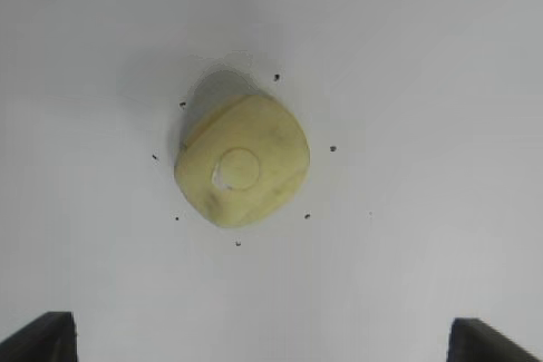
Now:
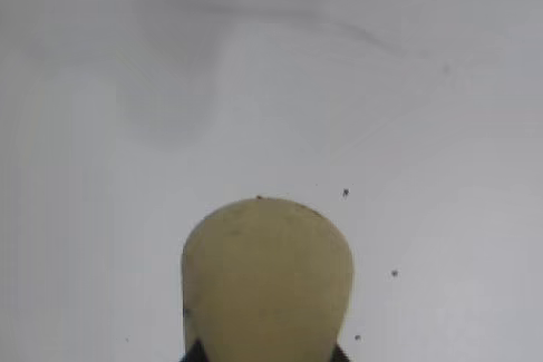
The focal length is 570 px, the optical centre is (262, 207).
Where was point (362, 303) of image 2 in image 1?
[304, 181]
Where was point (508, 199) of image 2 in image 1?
[425, 59]
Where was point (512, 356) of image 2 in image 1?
[454, 217]
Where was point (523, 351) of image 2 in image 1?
[464, 210]
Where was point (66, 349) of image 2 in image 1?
[32, 260]
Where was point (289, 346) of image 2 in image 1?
moved
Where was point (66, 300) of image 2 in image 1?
[27, 211]
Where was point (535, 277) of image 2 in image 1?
[464, 134]
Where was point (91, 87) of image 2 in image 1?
[25, 0]
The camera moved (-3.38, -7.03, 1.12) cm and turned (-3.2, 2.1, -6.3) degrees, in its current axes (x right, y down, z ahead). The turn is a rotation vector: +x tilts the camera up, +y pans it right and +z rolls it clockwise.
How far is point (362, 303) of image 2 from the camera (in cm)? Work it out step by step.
In image 1: (304, 181)
Lens distortion: small
Without the rotation = (304, 181) rotated by (3.2, -2.1, 6.3) degrees = (288, 153)
Shift in y = 153 − 303 = -150 px
Pixels from centre = 153 − 207 = -54 px
Depth = (focal length × move down − pixels from centre × move ahead) ÷ shift = (570 × (-7.03) − (-54) × 1.12) ÷ (-150) = (-4007.1 − (-60.48)) ÷ (-150) = -3946.62 ÷ (-150) = 26.3 cm
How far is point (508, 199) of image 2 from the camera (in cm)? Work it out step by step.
In image 1: (425, 59)
Lens distortion: small
Without the rotation = (425, 59) rotated by (3.2, -2.1, 6.3) degrees = (422, 44)
Shift in y = 44 − 199 = -155 px
Pixels from centre = 44 − 207 = -163 px
Depth = (focal length × move down − pixels from centre × move ahead) ÷ shift = (570 × (-7.03) − (-163) × 1.12) ÷ (-155) = (-4007.1 − (-182.56)) ÷ (-155) = -3824.54 ÷ (-155) = 24.7 cm
